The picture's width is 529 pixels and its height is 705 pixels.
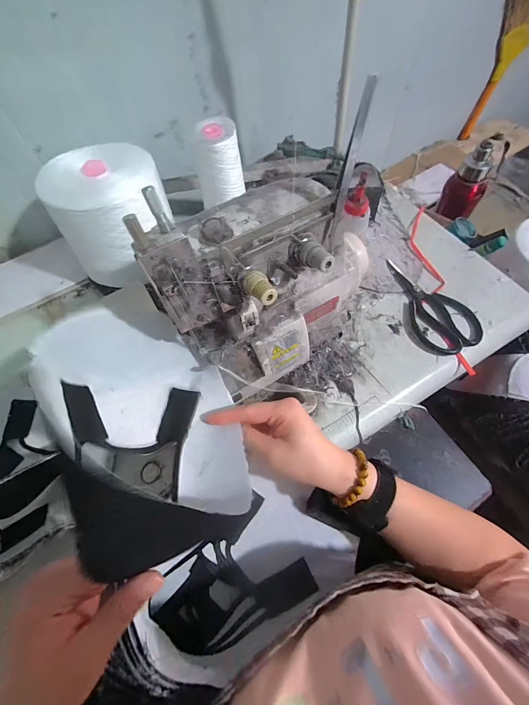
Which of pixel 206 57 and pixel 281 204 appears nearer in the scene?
pixel 281 204

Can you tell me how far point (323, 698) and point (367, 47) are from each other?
6.389 ft

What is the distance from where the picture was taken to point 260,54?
64.0cm

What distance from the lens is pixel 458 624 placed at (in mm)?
203

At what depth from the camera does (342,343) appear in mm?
468

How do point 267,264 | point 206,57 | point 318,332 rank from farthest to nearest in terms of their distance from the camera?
point 206,57 > point 318,332 > point 267,264

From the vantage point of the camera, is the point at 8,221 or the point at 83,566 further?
the point at 8,221

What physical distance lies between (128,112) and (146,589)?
0.721m

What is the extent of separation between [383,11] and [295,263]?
1613mm

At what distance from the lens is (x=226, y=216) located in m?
0.310

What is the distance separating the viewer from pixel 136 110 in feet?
1.847

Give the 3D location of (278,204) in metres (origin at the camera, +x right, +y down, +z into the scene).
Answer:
(0.014, -0.154, 0.315)

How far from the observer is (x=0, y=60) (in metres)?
0.436

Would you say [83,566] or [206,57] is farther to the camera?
[206,57]

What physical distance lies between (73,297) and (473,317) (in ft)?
2.226

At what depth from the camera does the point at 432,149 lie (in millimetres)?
1049

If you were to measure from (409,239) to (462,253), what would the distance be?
95 millimetres

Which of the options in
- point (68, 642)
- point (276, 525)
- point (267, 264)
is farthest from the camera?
point (276, 525)

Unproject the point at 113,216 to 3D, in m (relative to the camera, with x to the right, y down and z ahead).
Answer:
(-0.203, -0.183, 0.407)

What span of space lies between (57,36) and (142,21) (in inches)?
5.18

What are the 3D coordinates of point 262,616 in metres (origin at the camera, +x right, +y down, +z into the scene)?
(-0.002, 0.277, 0.317)

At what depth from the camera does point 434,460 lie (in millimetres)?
429

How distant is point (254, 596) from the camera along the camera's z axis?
32.3 centimetres
